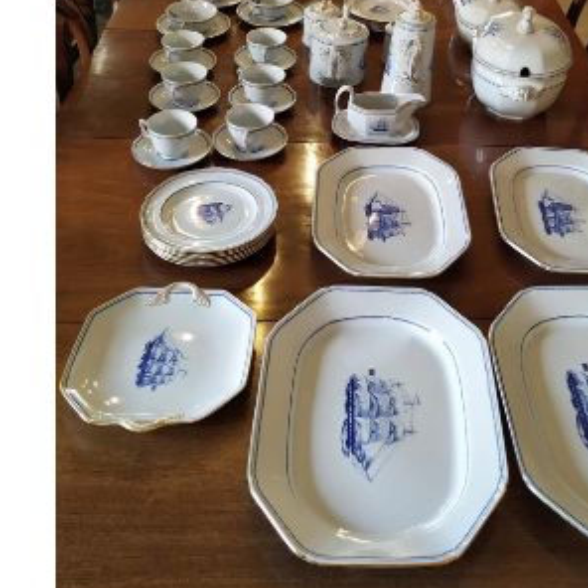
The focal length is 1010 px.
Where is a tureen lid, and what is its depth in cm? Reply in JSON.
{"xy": [523, 44], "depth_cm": 193.9}
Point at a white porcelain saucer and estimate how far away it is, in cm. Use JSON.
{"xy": [372, 140], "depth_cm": 191.3}
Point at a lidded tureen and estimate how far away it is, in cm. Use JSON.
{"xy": [519, 64], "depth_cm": 193.0}
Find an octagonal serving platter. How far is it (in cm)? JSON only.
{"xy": [376, 430], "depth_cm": 145.4}
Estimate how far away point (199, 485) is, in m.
1.359
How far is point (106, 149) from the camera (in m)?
1.824
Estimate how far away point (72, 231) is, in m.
1.656
